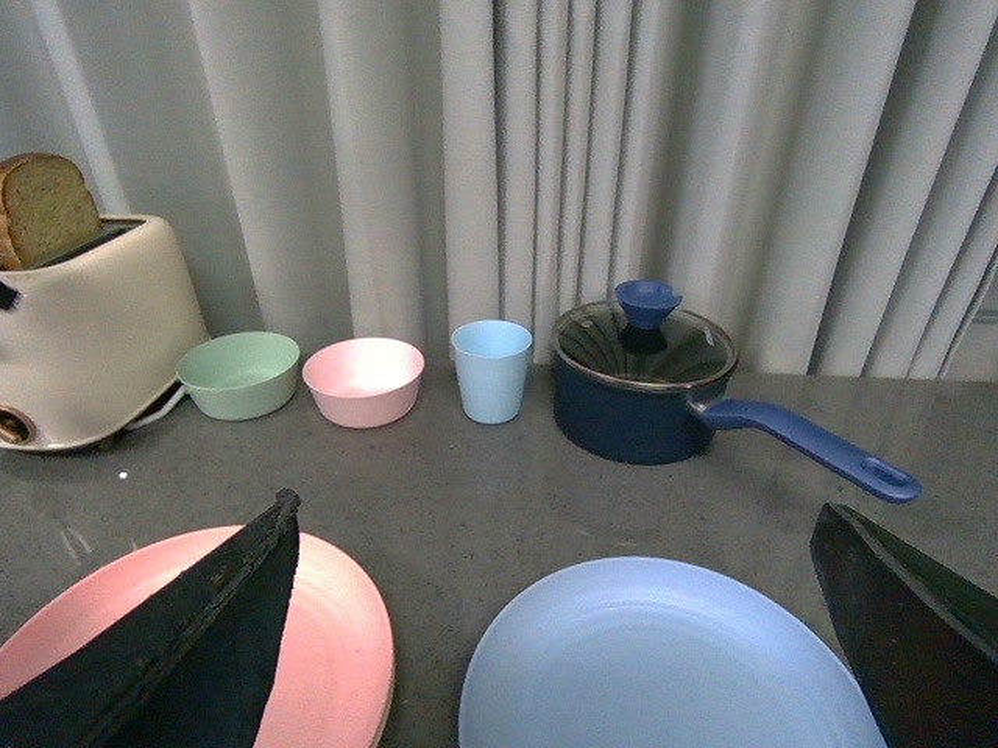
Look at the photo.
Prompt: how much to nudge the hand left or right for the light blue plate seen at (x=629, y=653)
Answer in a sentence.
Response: The side offset from the fingertips to the light blue plate seen at (x=629, y=653) works out to 71 mm to the right.

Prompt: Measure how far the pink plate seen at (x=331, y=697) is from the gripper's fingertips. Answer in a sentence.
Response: Measured from the fingertips, the pink plate seen at (x=331, y=697) is 312 mm away.

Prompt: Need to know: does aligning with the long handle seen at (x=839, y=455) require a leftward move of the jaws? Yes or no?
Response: no

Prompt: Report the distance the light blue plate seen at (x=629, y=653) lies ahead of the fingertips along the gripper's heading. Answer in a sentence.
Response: Depth-wise, along the approach, the light blue plate seen at (x=629, y=653) lies in front of the fingers by 171 mm.

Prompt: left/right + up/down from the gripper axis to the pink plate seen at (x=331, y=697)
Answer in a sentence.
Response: The in-plane displacement from the gripper axis to the pink plate seen at (x=331, y=697) amounts to 104 mm to the left and 260 mm down.

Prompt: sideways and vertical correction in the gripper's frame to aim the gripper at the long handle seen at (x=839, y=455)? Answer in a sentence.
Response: To line the gripper up with the long handle seen at (x=839, y=455) in its own frame, it should move 223 mm to the right and 184 mm down.

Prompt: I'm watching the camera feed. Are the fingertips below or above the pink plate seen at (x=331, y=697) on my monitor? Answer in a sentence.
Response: The fingertips appear above the pink plate seen at (x=331, y=697) in the image.

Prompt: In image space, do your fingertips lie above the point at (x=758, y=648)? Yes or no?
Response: Yes.

